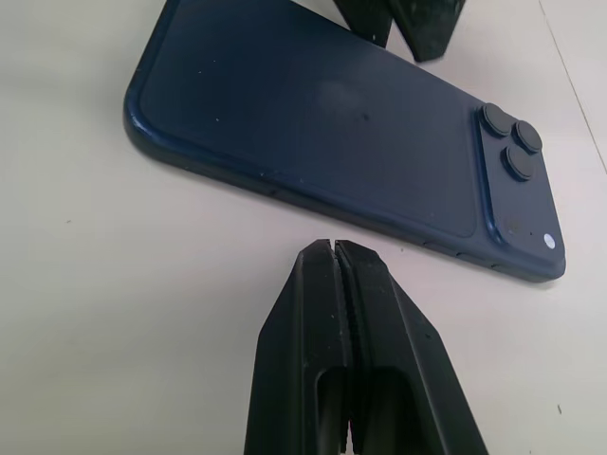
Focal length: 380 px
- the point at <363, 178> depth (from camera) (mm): 121
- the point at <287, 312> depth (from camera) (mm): 66
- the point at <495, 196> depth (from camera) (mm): 149
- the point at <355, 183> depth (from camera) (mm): 118
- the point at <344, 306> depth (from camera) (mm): 67
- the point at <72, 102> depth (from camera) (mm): 104
